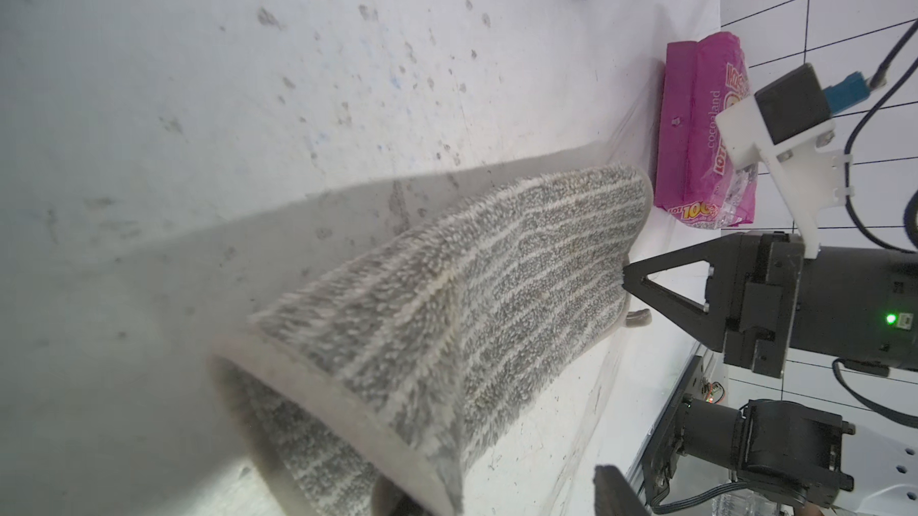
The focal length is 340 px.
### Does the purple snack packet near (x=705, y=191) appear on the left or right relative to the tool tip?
Confirmed: right.

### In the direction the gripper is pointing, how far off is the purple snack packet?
About 23.0 centimeters along the axis.

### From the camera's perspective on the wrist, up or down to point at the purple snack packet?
The answer is up.

